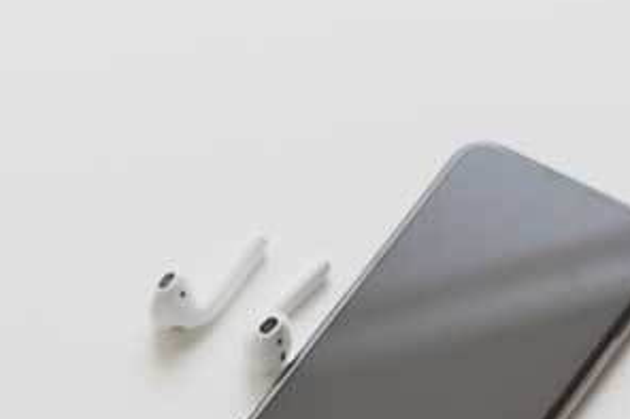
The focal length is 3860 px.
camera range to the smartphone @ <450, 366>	106.7 cm
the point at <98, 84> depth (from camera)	112.8 cm
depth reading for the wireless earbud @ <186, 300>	107.2 cm
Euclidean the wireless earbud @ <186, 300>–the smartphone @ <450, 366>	7.6 cm
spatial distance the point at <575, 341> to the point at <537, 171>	6.5 cm
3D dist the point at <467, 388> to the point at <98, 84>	16.0 cm
